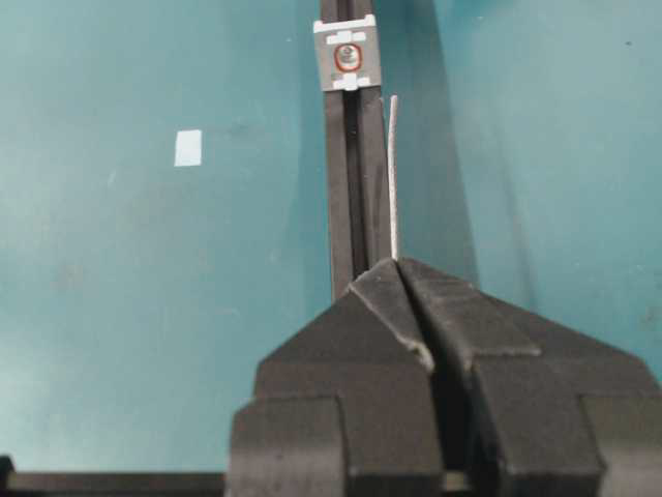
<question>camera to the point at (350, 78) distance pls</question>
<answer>I'd say 8.8 inches.</answer>
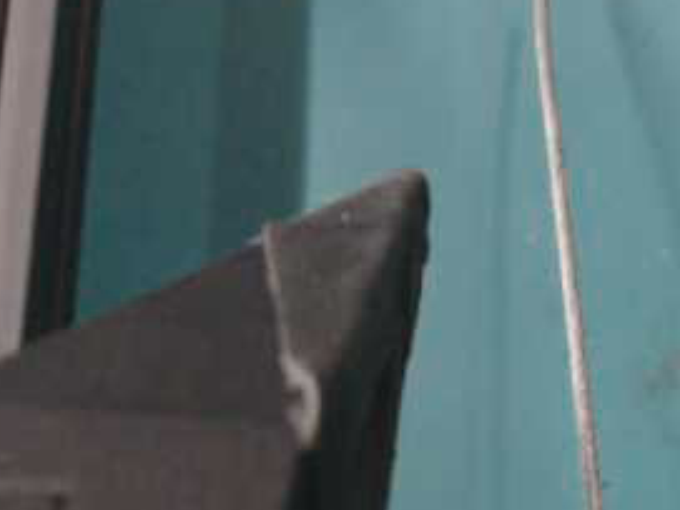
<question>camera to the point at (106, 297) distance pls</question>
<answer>I'd say 9.6 inches.</answer>
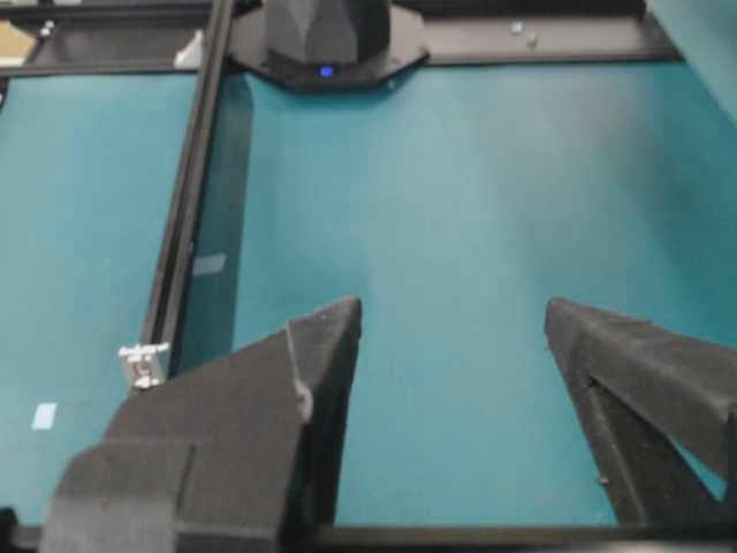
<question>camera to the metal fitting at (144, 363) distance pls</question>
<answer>I'd say 15.6 inches.</answer>
